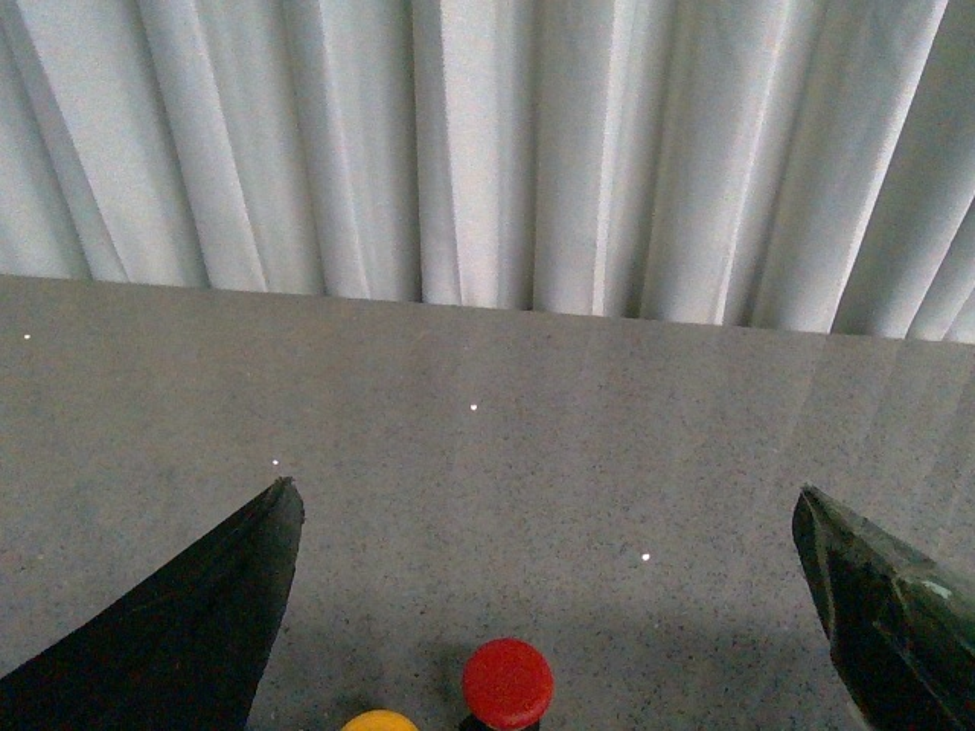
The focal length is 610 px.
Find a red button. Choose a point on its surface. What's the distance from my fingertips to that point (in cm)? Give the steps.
Where the fingertips would meet: at (540, 502), depth ≈ 10.2 cm
Red button: at (509, 683), depth ≈ 24.6 cm
Ahead = object depth − fingertip depth = 24.6 − 10.2 = 14.4 cm
Right of the fingertips ≈ 0.0 cm
Down from the fingertips ≈ 10.4 cm
Total distance = √(ahead² + right² + down²) = √(14.4² + 0.0² + 10.4²) = 17.8 cm
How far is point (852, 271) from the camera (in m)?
0.67
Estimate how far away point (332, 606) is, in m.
0.36
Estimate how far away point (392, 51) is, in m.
0.59
